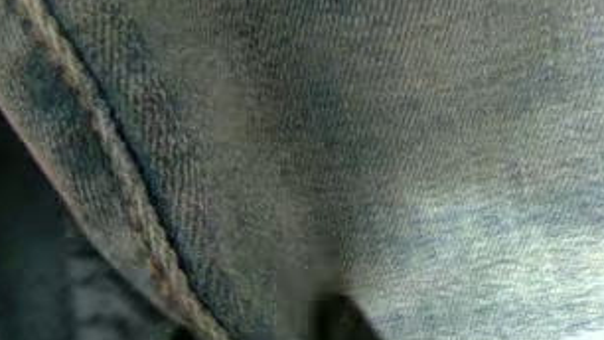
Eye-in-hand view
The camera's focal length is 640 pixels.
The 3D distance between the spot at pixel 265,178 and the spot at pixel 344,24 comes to 0.023 m.
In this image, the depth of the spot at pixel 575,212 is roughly 0.094 m.
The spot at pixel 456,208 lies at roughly 0.094 m from the camera.
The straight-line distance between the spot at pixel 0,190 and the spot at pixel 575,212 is 0.082 m.
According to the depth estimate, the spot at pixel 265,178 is 0.088 m from the camera.
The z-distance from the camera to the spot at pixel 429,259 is 0.098 m.
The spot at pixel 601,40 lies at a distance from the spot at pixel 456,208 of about 0.030 m.
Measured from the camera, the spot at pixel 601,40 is 0.084 m away.
